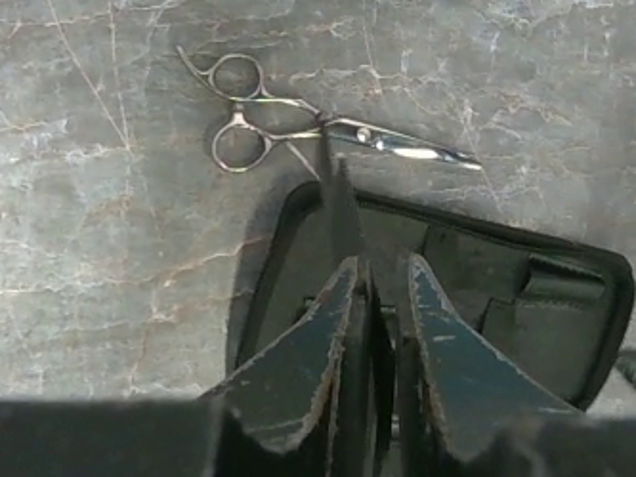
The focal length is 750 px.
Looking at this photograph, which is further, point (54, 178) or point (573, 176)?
point (573, 176)

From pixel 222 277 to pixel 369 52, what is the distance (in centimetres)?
13.4

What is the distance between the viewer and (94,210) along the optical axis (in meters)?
0.34

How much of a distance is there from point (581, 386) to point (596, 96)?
17.3 centimetres

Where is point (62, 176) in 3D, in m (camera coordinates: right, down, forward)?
(-0.111, -0.028, 0.338)

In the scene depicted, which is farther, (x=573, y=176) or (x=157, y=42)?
(x=573, y=176)

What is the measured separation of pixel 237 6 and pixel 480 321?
0.21 metres

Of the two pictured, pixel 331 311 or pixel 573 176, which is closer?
pixel 331 311

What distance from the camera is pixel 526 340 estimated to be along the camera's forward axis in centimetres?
42.1

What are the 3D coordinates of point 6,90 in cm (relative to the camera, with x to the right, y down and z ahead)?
(-13.1, -6.3, 32.5)

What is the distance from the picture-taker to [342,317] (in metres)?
0.11

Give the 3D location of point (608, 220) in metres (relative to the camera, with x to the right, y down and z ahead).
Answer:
(0.176, -0.011, 0.439)

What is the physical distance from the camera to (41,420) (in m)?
0.04

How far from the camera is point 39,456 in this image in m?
0.04

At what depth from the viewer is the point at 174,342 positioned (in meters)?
0.37

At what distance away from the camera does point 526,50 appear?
403mm

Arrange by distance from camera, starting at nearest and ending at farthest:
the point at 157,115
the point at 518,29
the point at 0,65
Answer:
the point at 0,65, the point at 157,115, the point at 518,29

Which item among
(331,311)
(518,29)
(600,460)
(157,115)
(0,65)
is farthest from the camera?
(518,29)

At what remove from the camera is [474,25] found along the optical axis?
39.1 centimetres

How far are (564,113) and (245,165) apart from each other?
18.9 cm

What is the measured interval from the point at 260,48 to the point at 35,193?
12.0 cm

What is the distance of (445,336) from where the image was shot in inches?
3.96
